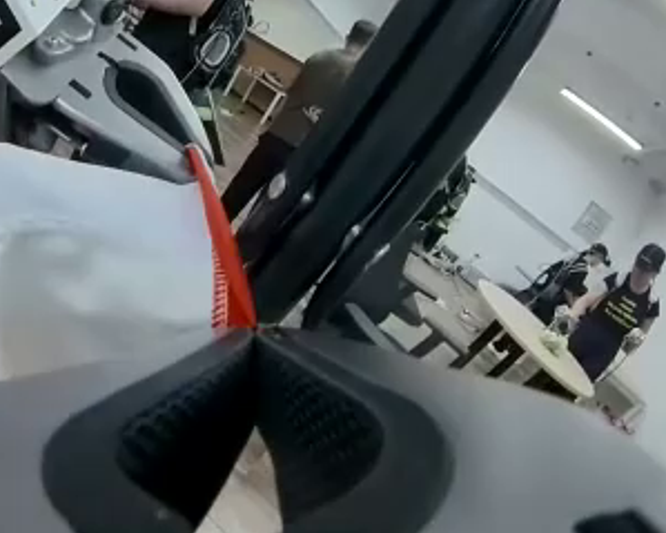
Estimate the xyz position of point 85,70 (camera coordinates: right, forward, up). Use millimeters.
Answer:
(-137, 133, 104)

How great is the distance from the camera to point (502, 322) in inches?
71.62

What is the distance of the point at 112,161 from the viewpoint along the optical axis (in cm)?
15.5

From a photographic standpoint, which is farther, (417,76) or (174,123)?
(174,123)

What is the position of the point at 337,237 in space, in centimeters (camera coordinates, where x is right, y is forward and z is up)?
(0.2, 14.2, 1.2)

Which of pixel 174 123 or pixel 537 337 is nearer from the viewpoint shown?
pixel 174 123

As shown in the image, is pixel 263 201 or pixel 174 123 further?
pixel 174 123

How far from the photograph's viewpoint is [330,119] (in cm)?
12.0

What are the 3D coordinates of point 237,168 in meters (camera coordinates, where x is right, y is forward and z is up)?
(-0.965, 3.239, 0.979)

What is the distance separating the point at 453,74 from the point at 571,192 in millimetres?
5992

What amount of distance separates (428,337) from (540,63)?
15.370 feet

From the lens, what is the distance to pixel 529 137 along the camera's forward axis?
15.469 ft

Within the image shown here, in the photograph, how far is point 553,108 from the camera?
4.426 m

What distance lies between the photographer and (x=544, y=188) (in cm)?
490.8

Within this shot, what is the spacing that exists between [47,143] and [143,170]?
0.062m

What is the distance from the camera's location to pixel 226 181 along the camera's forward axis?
2.858 meters

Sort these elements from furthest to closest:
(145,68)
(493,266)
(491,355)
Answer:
(493,266) > (491,355) > (145,68)

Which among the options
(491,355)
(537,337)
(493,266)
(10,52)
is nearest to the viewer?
(10,52)

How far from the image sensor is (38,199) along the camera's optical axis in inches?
4.02

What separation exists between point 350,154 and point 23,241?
0.456 feet

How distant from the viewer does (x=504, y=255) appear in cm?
541.7

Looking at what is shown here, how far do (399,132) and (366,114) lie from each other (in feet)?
0.046

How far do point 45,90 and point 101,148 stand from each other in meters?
0.044
